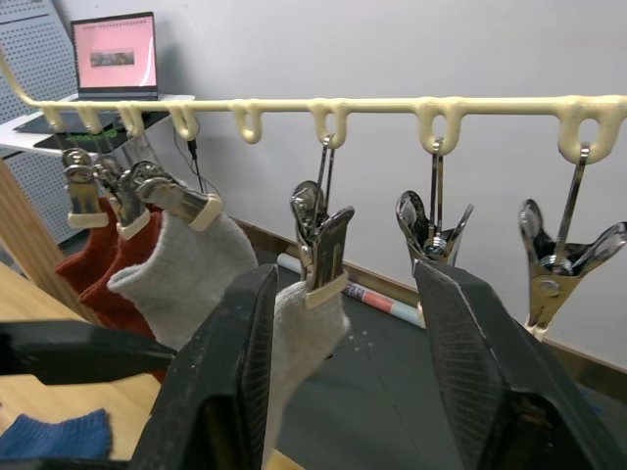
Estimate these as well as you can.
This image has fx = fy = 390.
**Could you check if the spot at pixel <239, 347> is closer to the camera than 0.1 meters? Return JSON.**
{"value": true}

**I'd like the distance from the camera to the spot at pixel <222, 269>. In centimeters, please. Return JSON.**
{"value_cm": 23.9}

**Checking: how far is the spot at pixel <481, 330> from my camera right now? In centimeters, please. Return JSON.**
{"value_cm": 6.7}

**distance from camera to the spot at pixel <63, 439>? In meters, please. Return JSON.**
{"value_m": 0.302}

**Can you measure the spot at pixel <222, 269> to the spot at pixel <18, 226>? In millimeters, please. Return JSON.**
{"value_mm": 397}

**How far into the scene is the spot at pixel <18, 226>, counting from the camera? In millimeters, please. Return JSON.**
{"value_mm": 477}

